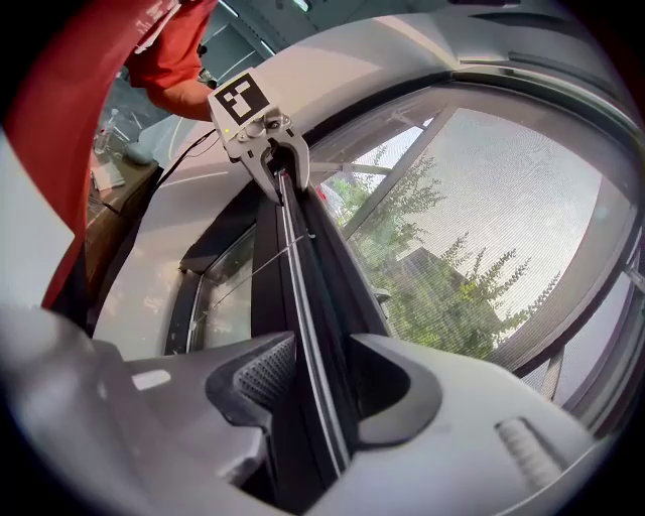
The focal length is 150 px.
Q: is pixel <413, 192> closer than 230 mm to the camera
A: No
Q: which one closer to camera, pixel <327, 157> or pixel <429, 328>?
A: pixel <429, 328>
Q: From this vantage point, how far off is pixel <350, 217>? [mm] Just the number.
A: 649
